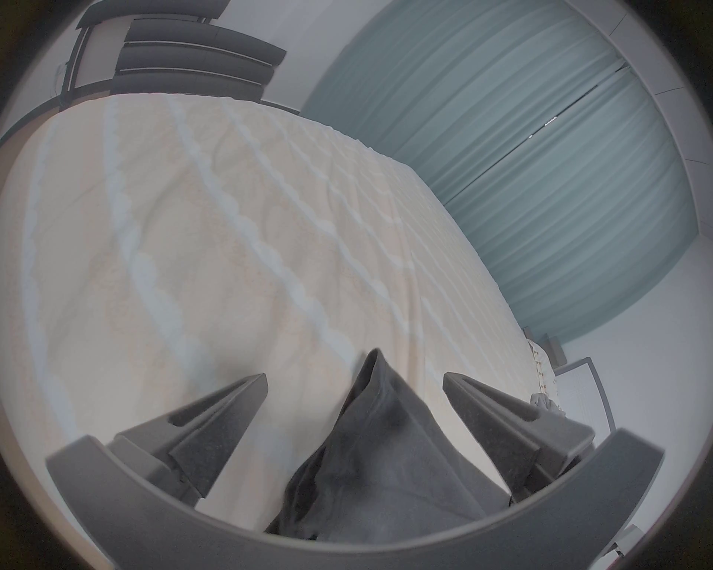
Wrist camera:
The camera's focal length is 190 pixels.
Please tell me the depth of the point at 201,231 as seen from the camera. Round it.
4 in
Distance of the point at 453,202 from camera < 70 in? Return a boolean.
true
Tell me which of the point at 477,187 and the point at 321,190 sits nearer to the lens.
the point at 321,190
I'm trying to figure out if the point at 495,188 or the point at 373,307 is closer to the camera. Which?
the point at 373,307
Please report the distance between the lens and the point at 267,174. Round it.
7 in
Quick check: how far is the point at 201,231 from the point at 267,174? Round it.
4 in
